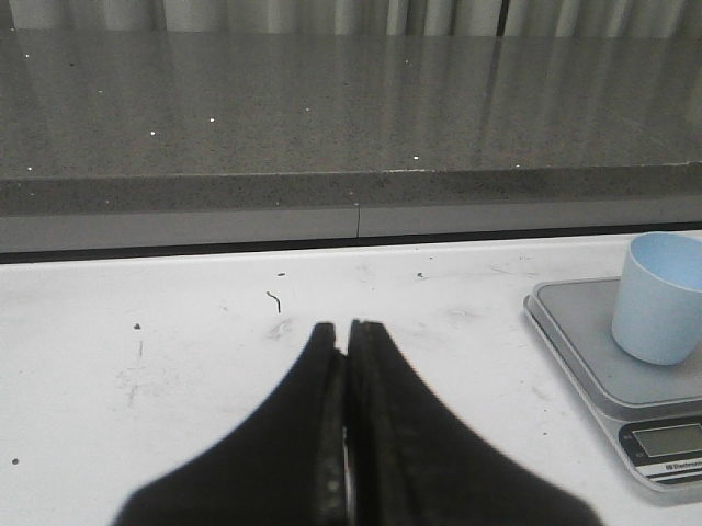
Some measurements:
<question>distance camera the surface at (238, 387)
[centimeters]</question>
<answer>43.2cm</answer>
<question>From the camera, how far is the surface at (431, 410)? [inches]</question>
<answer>3.2in</answer>
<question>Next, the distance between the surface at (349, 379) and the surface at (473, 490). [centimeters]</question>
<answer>5.2cm</answer>
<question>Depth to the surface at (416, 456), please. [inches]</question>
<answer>2.7in</answer>
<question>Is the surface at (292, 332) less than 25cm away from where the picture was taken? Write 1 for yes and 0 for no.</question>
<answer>0</answer>
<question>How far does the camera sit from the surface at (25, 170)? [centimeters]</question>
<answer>52.7cm</answer>
